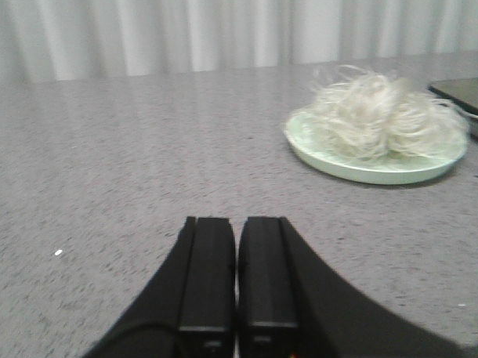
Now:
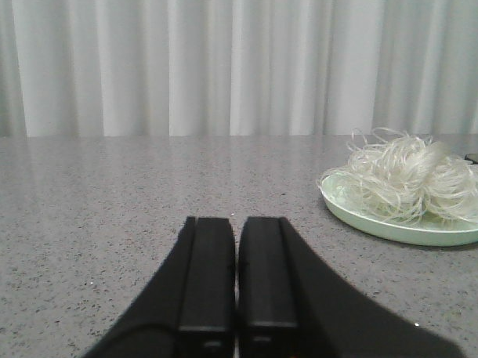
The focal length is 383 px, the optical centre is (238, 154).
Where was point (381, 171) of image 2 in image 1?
[344, 112]
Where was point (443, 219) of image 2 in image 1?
[405, 156]
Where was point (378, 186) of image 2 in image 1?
[342, 127]
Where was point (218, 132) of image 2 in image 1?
[180, 69]
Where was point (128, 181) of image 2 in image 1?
[88, 134]
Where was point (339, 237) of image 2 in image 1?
[306, 182]
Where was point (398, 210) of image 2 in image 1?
[362, 150]
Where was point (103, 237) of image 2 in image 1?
[66, 203]
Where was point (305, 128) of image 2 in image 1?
[271, 58]
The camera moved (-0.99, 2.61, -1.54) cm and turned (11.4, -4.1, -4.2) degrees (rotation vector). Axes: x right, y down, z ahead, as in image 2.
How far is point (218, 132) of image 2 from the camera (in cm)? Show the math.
Same point in image 1: (180, 69)
Lens distortion: small
With the camera's turn undone = (180, 69) rotated by (-11.4, 4.1, 4.2) degrees = (212, 144)
Disparity in y = 144 - 132 = 12 px
Pixels from centre = 144 - 154 = -10 px
Depth = (focal length * move down - pixels from centre * move ahead) / disparity = (383 * 2.61 - (-10) * (-1.54)) / 12 = (999.63 - 15.4) / 12 = 984.23 / 12 = 82.0 cm
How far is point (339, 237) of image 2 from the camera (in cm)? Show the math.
Same point in image 1: (306, 182)
Lens distortion: small
With the camera's turn undone = (306, 182) rotated by (-11.4, 4.1, 4.2) degrees = (333, 268)
Disparity in y = 268 - 237 = 31 px
Pixels from centre = 268 - 154 = 114 px
Depth = (focal length * move down - pixels from centre * move ahead) / disparity = (383 * 2.61 - 114 * (-1.54)) / 31 = (999.63 - (-175.56)) / 31 = 1175.19 / 31 = 37.9 cm
